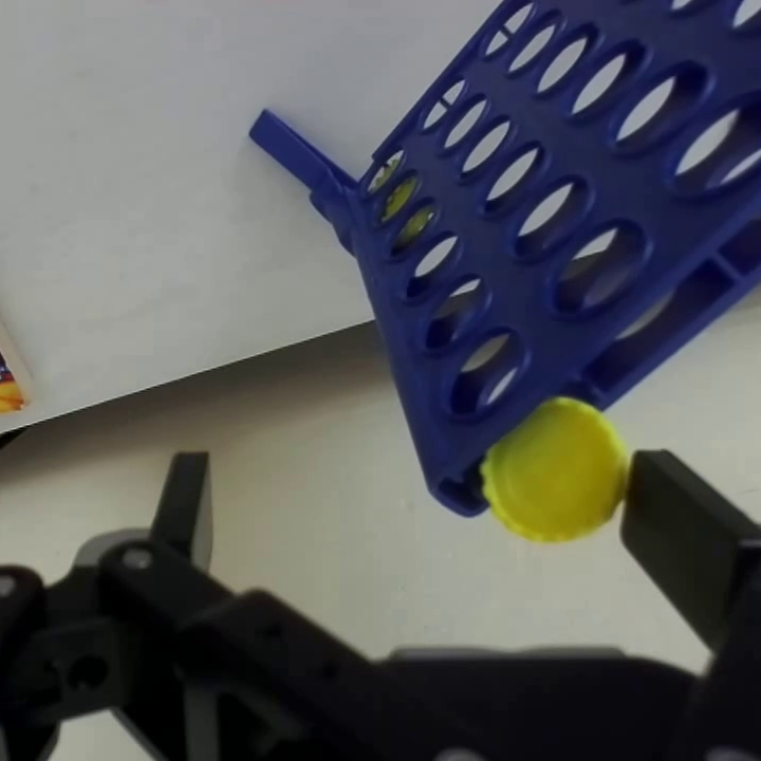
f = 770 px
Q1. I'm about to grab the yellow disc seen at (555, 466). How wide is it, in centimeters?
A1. 3.0

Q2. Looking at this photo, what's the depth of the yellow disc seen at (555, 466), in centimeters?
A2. 16.5

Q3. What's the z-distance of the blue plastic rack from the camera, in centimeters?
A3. 19.6

